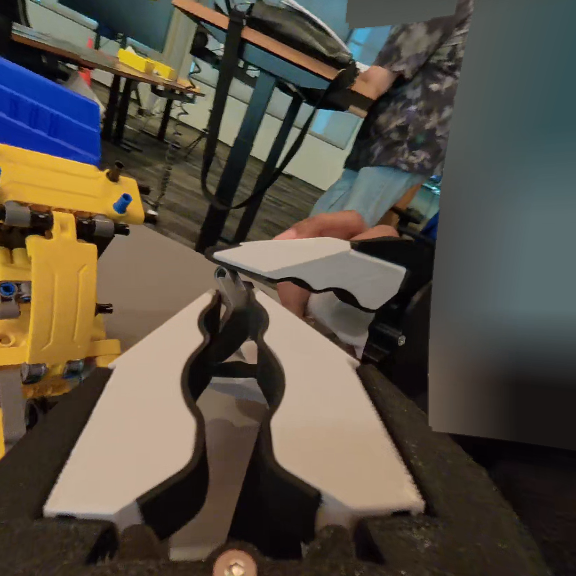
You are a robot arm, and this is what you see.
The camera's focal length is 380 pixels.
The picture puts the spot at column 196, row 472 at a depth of sixty-five millimetres.
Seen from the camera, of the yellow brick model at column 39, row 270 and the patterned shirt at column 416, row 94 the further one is the patterned shirt.
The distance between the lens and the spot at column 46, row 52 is two thousand three hundred nine millimetres.
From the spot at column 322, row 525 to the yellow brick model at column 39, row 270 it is one hundred thirty millimetres.
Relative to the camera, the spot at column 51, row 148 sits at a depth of four hundred five millimetres.
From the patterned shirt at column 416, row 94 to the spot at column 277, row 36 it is five hundred seventy-seven millimetres.
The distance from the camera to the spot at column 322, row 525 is sixty-four millimetres.
